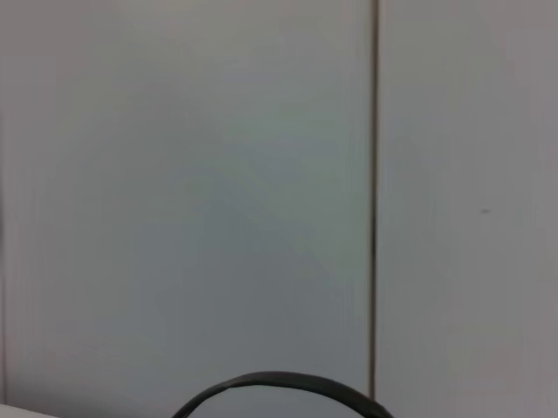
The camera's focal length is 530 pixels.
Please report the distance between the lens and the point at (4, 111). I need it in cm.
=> 54.5 cm
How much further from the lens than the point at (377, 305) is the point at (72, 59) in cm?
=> 9.4 cm
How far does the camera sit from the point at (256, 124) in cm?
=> 44.4 cm
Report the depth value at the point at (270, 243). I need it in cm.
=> 44.7 cm
